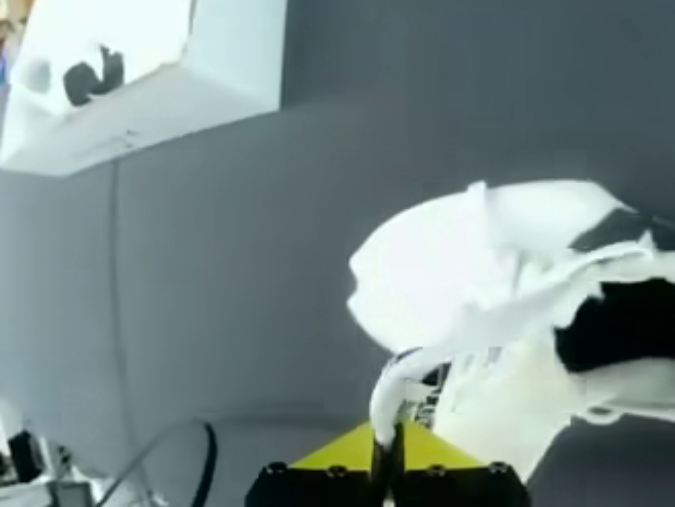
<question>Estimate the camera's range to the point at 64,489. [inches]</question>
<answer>About 52.0 inches from the camera.</answer>
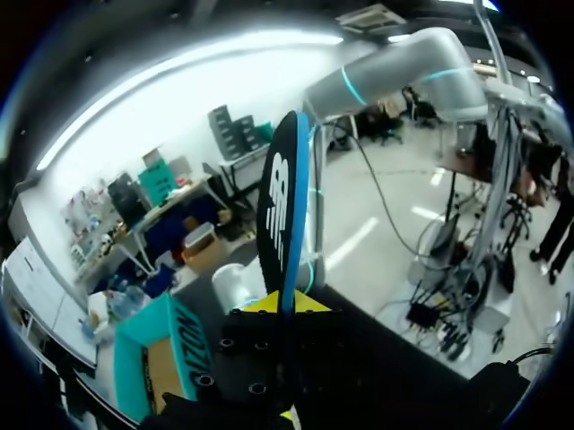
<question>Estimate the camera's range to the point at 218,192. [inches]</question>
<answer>About 87.8 inches from the camera.</answer>
